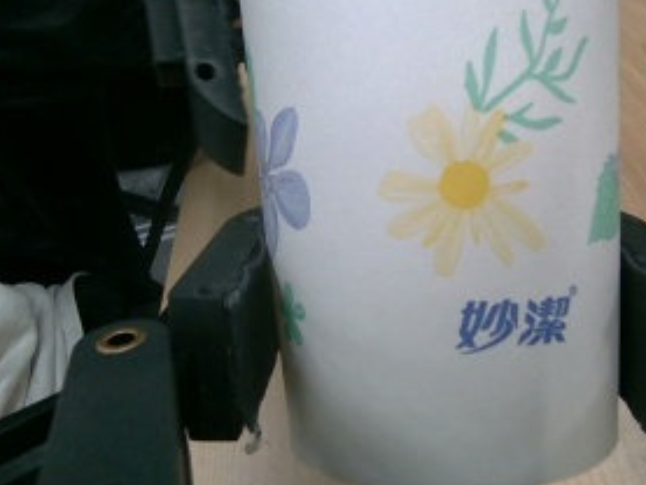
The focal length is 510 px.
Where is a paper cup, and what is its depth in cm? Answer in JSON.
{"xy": [432, 40], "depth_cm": 6.1}
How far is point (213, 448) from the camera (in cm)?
21.9
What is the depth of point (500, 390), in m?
0.067
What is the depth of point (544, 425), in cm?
6.9
